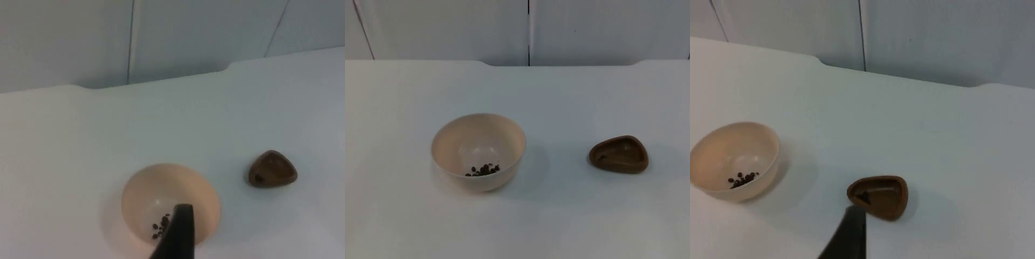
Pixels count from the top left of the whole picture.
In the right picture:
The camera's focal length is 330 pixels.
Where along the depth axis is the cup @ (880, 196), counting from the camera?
52.1 cm
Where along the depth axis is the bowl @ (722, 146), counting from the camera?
57.4 cm
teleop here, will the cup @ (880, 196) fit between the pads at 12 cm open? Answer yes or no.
yes
